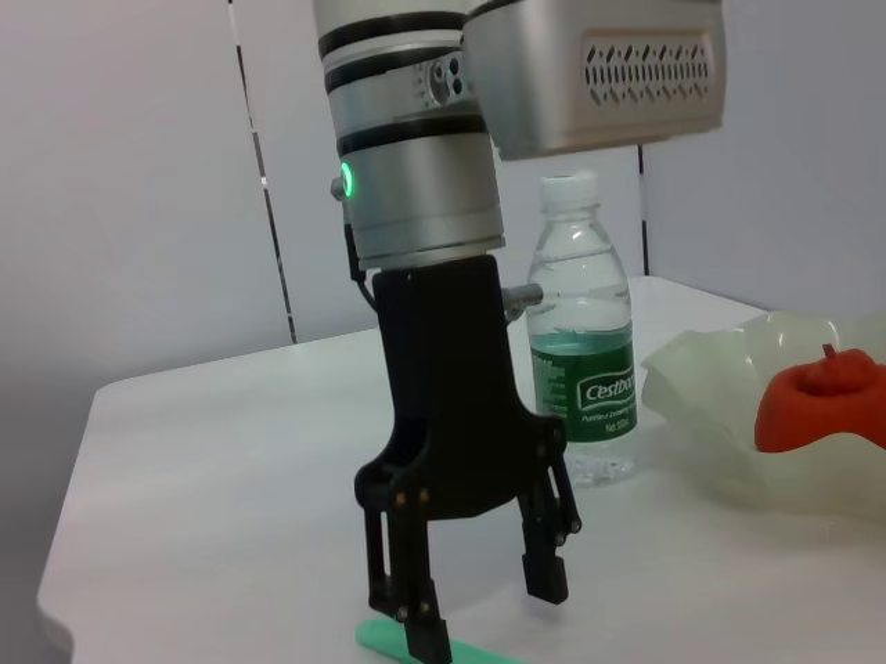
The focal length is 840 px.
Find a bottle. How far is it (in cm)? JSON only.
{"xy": [583, 332], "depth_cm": 47.3}
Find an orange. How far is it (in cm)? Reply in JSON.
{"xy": [821, 399], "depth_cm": 44.7}
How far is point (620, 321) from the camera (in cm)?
47.7
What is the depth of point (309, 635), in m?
0.394
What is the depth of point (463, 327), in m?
0.301
